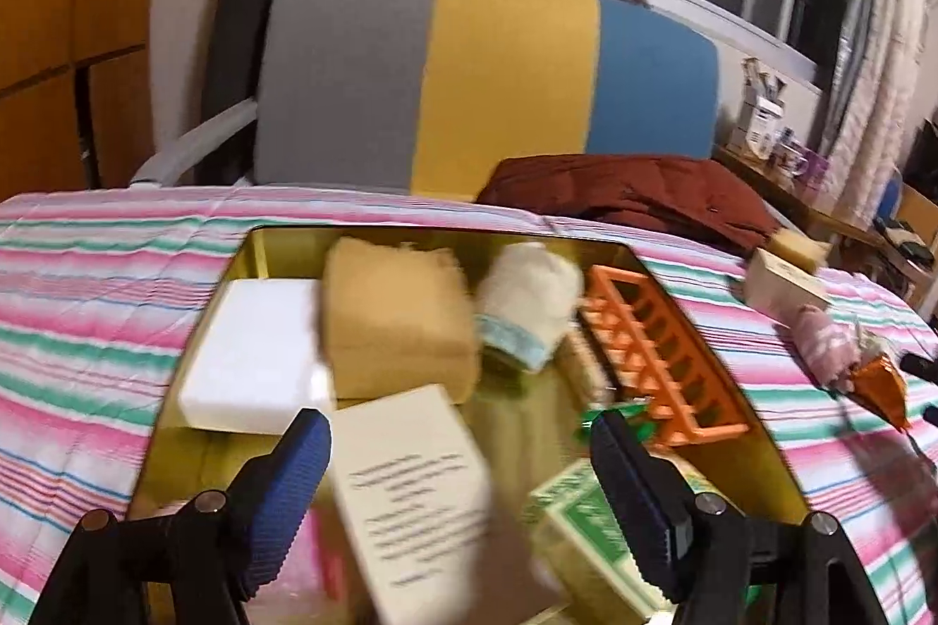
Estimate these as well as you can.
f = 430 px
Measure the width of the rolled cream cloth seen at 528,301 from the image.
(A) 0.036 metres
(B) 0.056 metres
B
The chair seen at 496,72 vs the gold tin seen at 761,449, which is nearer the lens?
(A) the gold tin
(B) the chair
A
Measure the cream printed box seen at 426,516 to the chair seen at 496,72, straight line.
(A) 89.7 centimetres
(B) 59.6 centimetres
A
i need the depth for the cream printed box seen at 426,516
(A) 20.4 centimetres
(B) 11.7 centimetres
B
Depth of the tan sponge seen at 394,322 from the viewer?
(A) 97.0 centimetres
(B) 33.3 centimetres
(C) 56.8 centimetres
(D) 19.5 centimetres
D
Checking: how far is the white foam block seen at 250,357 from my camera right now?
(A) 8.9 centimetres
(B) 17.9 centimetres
B
